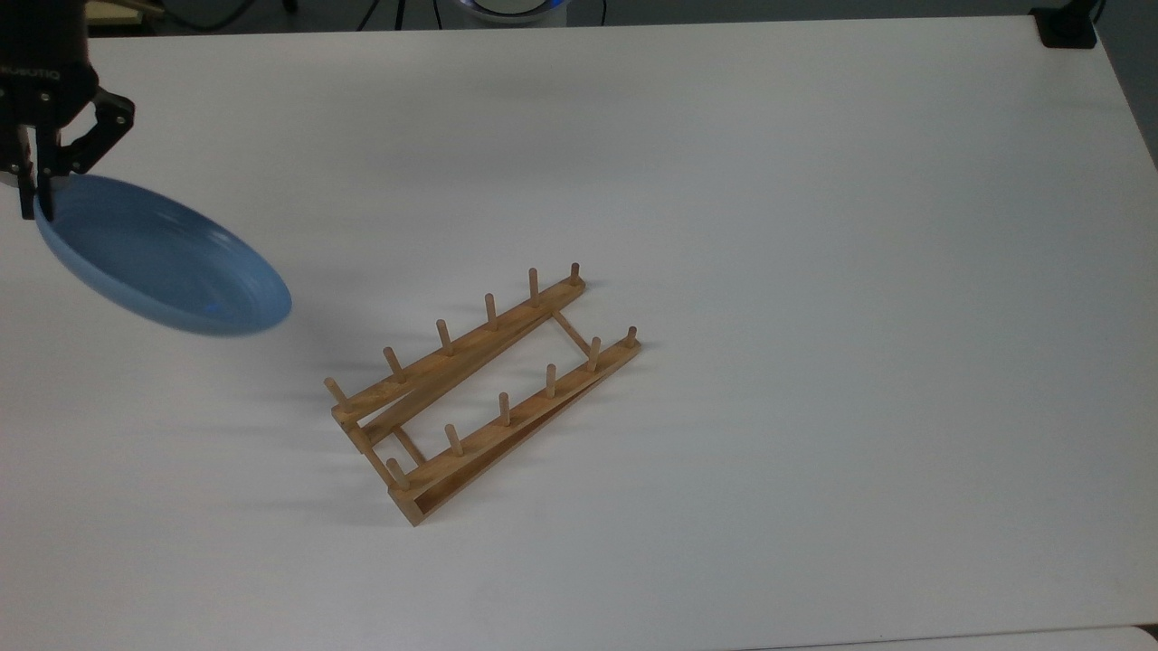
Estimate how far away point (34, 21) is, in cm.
48.3
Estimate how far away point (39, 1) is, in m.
0.48
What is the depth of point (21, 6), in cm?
47.6
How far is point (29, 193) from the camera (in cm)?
57.3
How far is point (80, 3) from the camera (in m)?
0.51
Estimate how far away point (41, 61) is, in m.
0.50
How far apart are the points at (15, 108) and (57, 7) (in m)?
0.09
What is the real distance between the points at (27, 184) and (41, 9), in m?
0.14
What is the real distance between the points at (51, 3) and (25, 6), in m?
0.01
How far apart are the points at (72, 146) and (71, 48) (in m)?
0.09
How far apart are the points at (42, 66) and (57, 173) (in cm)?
9.4
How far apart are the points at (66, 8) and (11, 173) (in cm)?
13.2
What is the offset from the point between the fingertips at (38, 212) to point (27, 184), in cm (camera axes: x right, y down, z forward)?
0.8, -1.6, -2.4
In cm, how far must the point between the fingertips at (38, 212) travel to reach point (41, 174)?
4.2
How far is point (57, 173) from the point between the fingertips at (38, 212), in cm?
4.2
